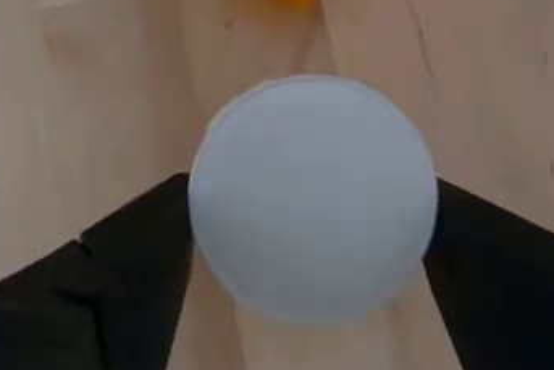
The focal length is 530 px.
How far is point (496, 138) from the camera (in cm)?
17.1
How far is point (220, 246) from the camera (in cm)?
9.4
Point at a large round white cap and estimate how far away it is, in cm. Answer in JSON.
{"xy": [312, 189], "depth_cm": 9.3}
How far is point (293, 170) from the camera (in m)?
0.093
